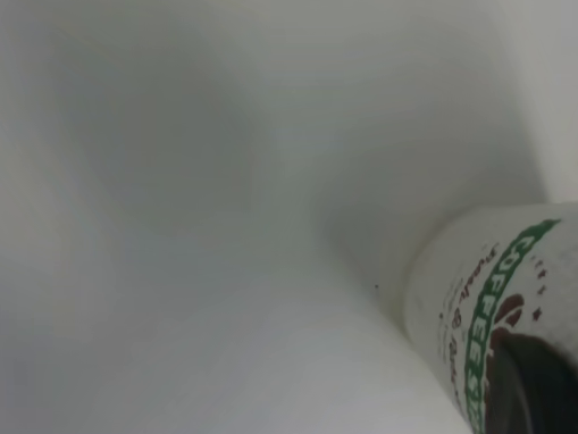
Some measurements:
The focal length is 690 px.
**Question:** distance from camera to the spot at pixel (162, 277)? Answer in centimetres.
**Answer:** 22.9 cm

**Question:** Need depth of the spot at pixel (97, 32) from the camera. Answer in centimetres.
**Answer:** 21.8 cm

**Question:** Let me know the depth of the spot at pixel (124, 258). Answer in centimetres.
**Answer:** 22.7 cm

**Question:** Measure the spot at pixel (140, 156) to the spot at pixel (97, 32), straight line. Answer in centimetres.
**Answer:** 4.0 cm

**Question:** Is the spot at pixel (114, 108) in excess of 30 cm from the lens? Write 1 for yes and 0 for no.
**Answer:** 0

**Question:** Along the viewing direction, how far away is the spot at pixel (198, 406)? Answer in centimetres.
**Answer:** 23.6 cm

